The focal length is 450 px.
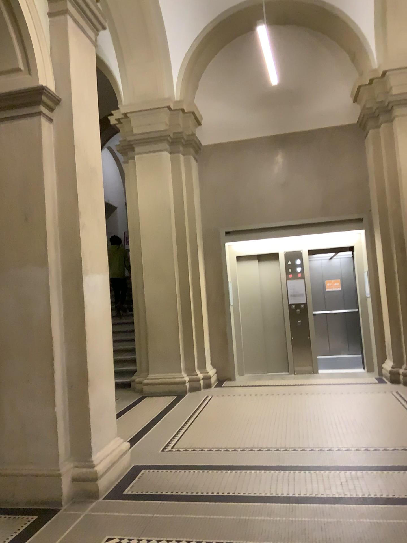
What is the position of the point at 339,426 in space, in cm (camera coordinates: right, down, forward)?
(139, 164, 458)

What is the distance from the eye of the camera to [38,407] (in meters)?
3.48

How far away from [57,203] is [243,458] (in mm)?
2752

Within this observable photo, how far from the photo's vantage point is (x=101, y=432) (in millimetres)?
3861

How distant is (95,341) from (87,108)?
2021 millimetres

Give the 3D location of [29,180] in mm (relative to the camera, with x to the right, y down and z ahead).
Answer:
(-1394, -687, 3629)

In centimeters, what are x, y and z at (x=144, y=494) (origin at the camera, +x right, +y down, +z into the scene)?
(-44, 173, 341)

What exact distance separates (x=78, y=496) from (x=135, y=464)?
2.34ft

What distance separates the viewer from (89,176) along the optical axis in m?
3.82

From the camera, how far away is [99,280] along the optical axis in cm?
383

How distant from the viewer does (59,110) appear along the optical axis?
372 cm

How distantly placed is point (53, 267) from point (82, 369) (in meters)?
0.85

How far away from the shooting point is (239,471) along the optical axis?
3758mm

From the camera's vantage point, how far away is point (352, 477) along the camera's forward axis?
3.46 metres

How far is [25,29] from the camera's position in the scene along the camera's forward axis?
11.6 ft

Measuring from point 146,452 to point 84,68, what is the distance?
361 centimetres

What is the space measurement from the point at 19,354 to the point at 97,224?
1.22 meters

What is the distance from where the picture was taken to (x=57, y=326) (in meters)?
3.50
